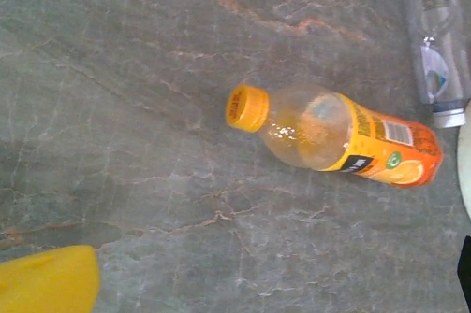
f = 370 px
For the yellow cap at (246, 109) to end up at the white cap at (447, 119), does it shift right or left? right
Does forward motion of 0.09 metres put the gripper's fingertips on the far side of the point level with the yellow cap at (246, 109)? nope
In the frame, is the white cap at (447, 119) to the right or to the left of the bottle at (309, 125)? right
